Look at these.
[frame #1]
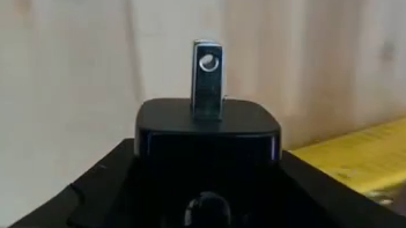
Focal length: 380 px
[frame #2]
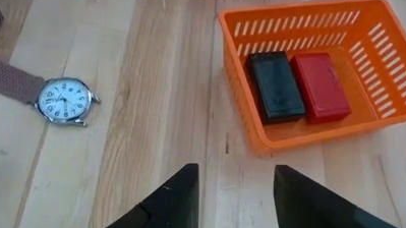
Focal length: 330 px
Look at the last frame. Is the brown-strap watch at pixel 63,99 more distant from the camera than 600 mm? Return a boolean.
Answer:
false
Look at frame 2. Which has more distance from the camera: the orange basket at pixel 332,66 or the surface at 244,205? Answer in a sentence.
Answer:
The orange basket at pixel 332,66 lies farther out.
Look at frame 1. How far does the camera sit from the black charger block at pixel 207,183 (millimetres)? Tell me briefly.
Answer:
Roughly 82 mm from the viewpoint.
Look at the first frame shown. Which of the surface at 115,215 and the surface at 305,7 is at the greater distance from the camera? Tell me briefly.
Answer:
The surface at 305,7, by depth.
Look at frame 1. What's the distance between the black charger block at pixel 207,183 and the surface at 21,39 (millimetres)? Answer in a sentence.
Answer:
I'd say 119 mm.
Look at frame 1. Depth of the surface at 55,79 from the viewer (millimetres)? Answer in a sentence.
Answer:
The camera is 169 mm from the surface at 55,79.
